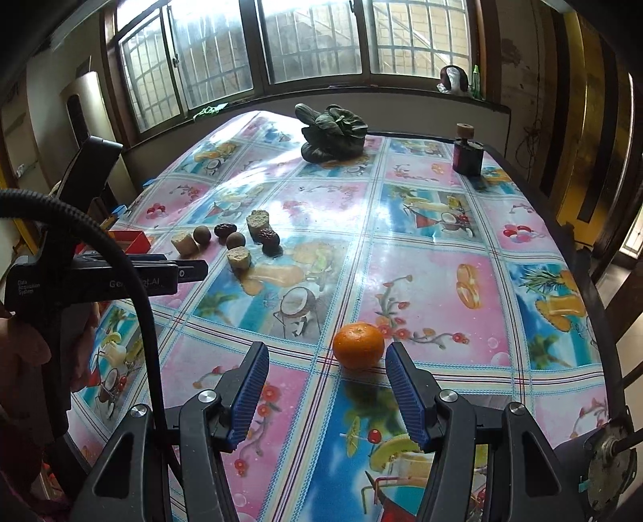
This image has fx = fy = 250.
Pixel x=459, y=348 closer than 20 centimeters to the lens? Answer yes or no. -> Yes
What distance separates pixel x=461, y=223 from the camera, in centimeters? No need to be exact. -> 26 centimeters
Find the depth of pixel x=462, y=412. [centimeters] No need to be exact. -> 6 centimeters
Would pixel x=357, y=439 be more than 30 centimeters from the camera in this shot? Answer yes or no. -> No
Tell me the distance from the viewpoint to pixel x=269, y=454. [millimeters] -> 127 millimeters
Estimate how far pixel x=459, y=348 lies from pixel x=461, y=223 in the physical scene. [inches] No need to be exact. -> 7 inches
